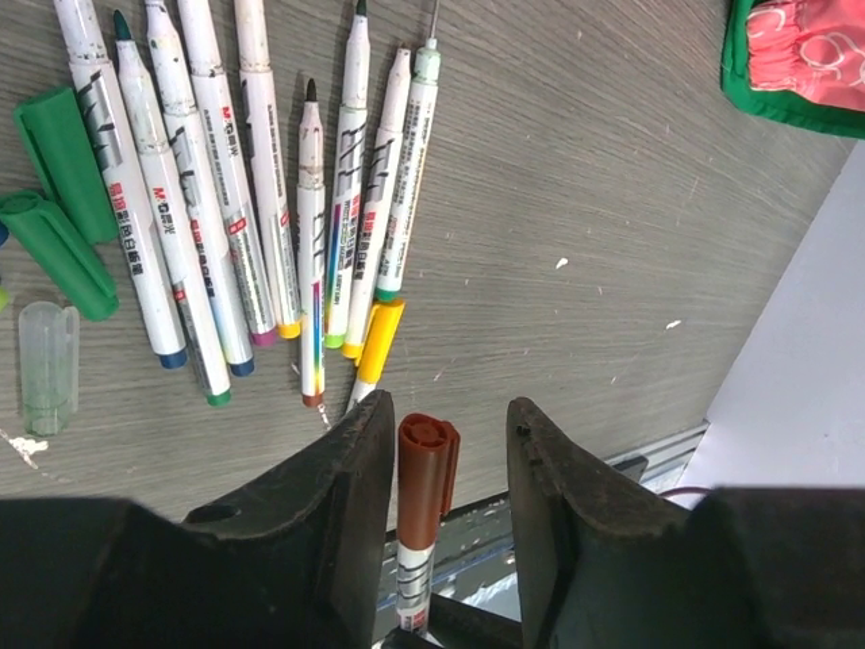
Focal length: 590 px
Q: Which is closest to the camera between the brown cap near column 426, row 436 and the yellow cap near column 387, row 310?
Options: the brown cap | the yellow cap
A: the brown cap
Q: Tell me how wide the green cap near column 49, row 121 is.
A: 1.5 centimetres
Q: Along whichever side is longest, how long is the green cap near column 49, row 121?
Options: 14.0 centimetres | 2.1 centimetres | 4.0 centimetres | 7.5 centimetres
A: 4.0 centimetres
Q: The brown cap near column 426, row 436 to the green cap near column 49, row 121, how far?
Options: 12.3 centimetres | 37.1 centimetres | 21.4 centimetres
A: 12.3 centimetres
Q: How far away from the viewer does the green cap near column 49, row 121 sit?
Options: 14.5 centimetres | 7.7 centimetres
A: 14.5 centimetres
